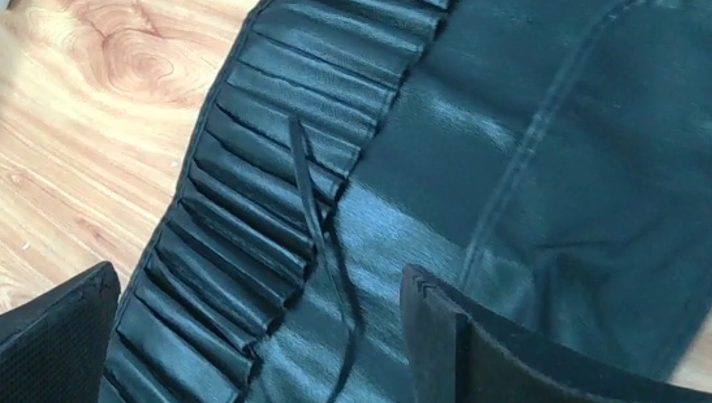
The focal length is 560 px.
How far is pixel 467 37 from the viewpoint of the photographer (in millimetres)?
244

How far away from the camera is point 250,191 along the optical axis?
0.868 feet

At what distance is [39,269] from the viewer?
32.6cm

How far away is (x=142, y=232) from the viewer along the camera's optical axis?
300mm

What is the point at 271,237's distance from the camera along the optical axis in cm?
26.1

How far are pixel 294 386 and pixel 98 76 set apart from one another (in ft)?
0.728

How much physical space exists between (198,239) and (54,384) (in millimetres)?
182

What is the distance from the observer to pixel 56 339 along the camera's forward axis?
9.8 centimetres

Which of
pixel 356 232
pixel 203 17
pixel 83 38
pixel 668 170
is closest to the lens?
pixel 668 170

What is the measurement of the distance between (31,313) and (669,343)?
196 mm

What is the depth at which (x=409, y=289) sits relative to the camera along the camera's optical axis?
138mm

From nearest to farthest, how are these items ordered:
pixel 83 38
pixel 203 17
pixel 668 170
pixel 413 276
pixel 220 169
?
pixel 413 276
pixel 668 170
pixel 220 169
pixel 203 17
pixel 83 38

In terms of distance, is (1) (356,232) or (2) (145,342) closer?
(1) (356,232)

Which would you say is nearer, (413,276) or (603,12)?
(413,276)

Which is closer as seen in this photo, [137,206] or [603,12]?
[603,12]

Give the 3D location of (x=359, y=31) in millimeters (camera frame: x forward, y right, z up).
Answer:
(258, 1, 77)

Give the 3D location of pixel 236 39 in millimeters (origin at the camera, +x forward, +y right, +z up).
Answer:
(277, -61, 82)

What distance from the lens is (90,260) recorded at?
12.28 inches

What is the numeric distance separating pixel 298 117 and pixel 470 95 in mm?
75

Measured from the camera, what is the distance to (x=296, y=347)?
0.832 feet

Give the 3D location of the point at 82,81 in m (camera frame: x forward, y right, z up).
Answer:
(0.333, -0.172, 0.076)

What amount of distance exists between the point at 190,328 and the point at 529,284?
0.159 metres

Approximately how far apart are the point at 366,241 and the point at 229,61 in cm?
11.6
